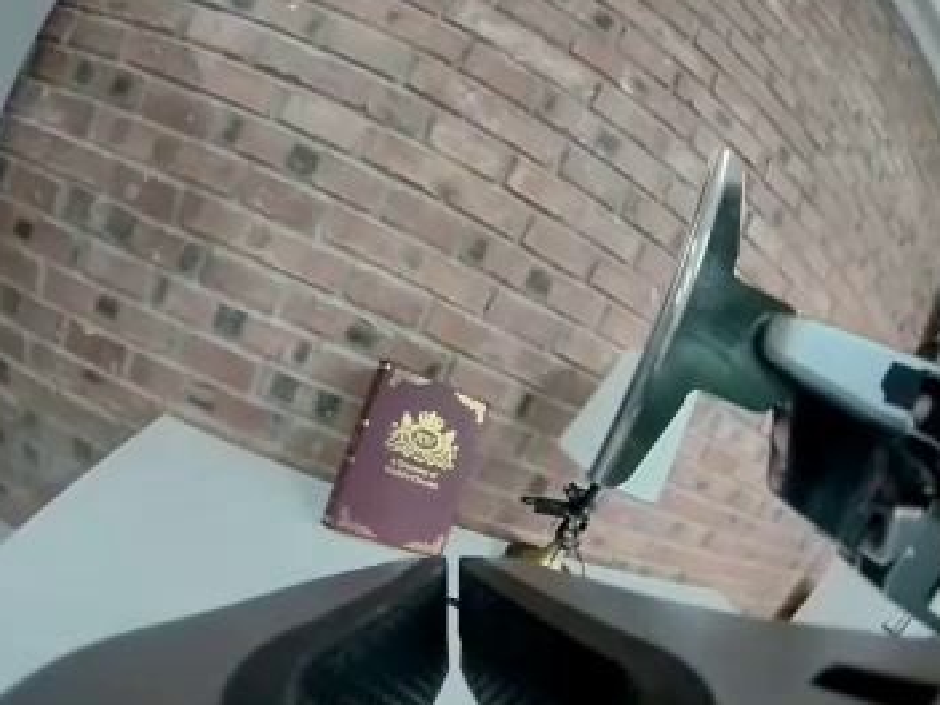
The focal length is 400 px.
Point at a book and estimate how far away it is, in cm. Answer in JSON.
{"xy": [407, 463], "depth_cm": 50.1}
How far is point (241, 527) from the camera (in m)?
0.405
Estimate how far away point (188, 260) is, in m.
0.479
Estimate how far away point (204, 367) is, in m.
0.515
